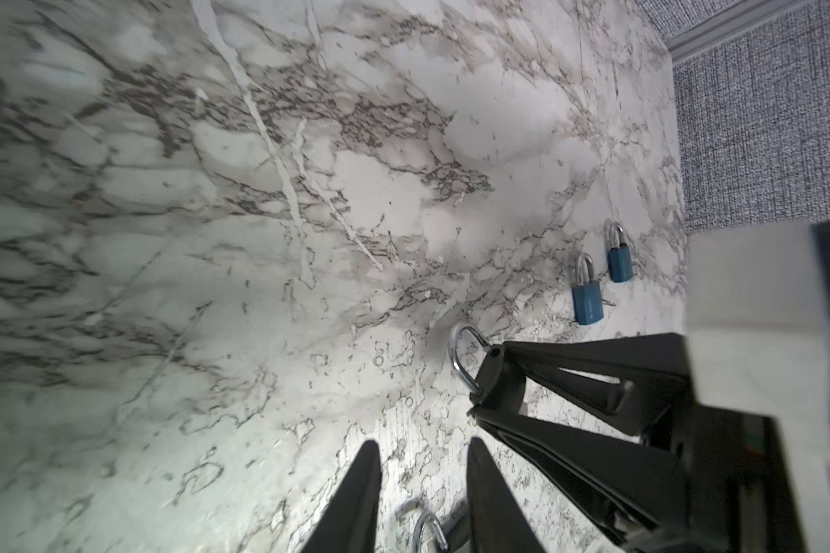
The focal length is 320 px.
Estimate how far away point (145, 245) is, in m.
0.12
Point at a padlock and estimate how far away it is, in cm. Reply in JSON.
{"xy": [585, 290], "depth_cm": 30.2}
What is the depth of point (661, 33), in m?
0.62
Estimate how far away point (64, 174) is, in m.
0.10
